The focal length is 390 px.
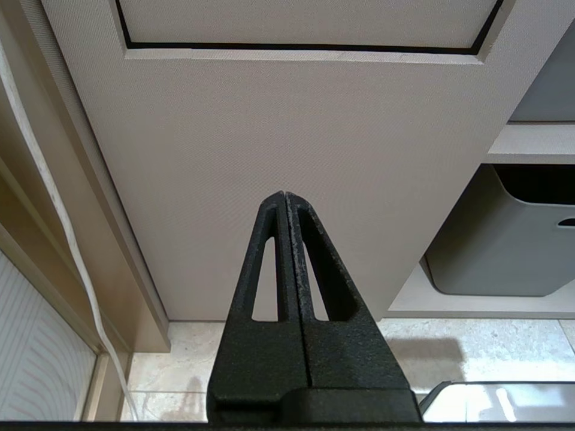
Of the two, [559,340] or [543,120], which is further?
[559,340]

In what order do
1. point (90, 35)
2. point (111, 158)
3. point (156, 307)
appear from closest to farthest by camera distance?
1. point (90, 35)
2. point (111, 158)
3. point (156, 307)

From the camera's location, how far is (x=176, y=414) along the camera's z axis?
2.091 ft

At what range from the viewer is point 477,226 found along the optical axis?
0.62 meters

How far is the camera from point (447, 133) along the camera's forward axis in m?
0.38

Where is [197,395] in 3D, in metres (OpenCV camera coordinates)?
(-0.157, 0.313, 0.652)

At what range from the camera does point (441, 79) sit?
33.7cm

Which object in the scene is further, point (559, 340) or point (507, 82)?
point (559, 340)

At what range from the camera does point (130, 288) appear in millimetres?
510

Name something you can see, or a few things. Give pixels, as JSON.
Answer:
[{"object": "white cable", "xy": [47, 179]}]

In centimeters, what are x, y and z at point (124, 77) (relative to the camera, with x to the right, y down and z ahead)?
(-13.7, -11.5, 31.1)

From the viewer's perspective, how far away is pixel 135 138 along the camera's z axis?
36.3cm

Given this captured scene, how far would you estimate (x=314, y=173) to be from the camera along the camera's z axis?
418 millimetres

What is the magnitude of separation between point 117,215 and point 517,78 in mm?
413

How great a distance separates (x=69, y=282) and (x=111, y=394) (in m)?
0.24

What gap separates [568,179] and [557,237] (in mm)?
194

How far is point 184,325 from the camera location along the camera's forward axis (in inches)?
28.48

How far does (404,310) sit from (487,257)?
0.18 metres
